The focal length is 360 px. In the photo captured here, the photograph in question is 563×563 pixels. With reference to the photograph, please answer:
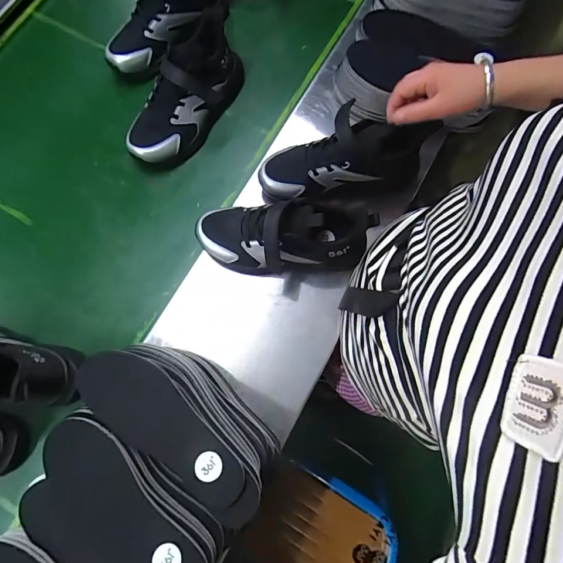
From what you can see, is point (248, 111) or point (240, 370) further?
point (240, 370)

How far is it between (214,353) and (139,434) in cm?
82.3

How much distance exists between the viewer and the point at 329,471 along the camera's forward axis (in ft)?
3.110

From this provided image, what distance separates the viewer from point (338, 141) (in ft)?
1.571

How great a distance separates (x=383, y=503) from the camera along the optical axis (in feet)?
2.991

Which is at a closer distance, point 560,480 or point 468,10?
point 560,480

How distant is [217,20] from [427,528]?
113.2cm

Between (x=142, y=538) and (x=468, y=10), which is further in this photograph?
(x=468, y=10)

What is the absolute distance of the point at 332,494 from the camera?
0.673m

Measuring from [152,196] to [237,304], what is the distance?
0.645 m

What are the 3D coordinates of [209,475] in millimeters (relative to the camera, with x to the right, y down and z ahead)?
(-73, 193, 361)

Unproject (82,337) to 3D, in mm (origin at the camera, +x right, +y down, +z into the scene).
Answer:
(-295, 83, 530)

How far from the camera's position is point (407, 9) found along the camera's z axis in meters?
0.535

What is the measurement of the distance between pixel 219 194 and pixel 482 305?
17.52 inches

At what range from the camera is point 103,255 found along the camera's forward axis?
1.840 ft

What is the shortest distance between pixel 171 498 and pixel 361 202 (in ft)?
1.552

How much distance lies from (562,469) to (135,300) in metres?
0.523

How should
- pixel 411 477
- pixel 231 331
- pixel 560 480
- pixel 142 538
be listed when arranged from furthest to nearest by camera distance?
pixel 231 331 > pixel 411 477 > pixel 142 538 > pixel 560 480

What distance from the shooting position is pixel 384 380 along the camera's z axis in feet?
1.305

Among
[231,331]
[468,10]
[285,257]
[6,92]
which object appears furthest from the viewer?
[231,331]

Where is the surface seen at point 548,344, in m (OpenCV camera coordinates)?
(0.127, 0.030, 0.172)

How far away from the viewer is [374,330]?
39.5 centimetres

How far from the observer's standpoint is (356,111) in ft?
1.843
